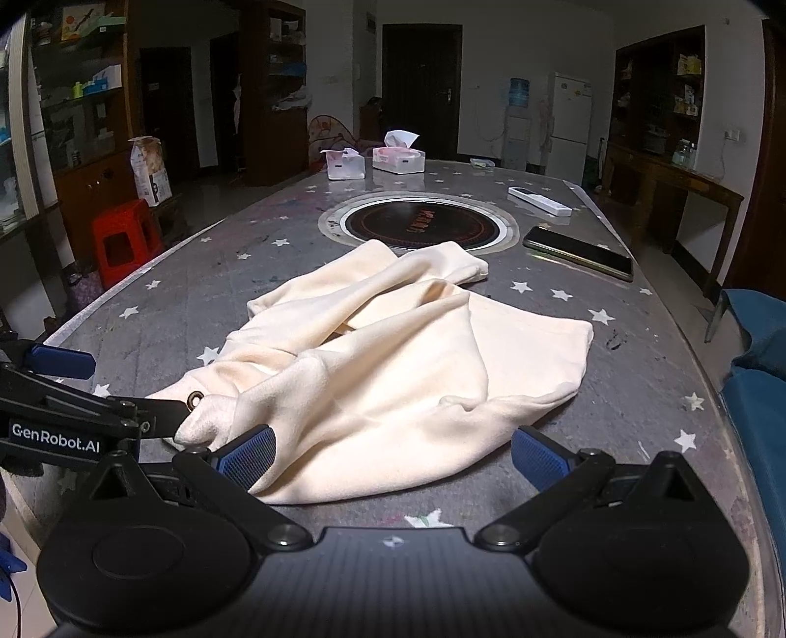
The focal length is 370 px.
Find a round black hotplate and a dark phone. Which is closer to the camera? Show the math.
Round black hotplate: pixel (402, 225), depth ≈ 53.6 cm
Dark phone: pixel (582, 253), depth ≈ 44.5 cm
Comparison: 44.5 < 53.6
Closer: dark phone
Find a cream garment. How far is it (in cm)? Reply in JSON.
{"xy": [386, 377], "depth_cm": 23.5}
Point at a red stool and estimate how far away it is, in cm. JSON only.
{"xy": [126, 238], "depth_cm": 151.7}
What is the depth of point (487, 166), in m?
0.942
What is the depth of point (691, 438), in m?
0.206
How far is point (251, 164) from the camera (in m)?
3.426
